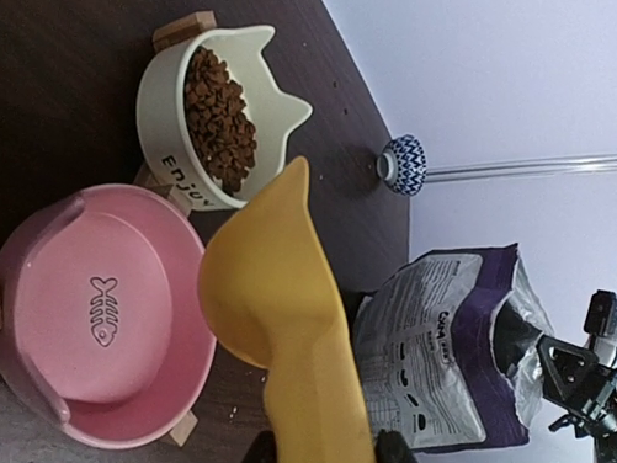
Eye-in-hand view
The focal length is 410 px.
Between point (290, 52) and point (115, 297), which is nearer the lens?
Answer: point (115, 297)
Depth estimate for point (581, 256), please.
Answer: about 85.1 centimetres
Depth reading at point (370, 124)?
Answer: about 76.6 centimetres
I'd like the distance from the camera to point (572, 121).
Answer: about 80.1 centimetres
